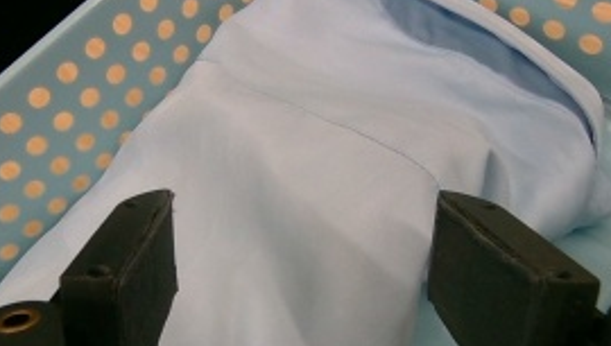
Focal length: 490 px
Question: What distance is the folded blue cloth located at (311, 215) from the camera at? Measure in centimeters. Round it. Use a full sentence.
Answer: The depth at the folded blue cloth located at (311, 215) is 14 centimetres.

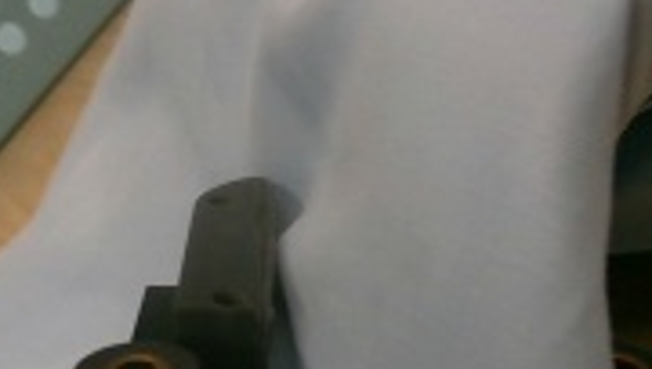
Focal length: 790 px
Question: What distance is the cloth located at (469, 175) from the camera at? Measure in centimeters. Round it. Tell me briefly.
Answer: The depth at the cloth located at (469, 175) is 7 centimetres.

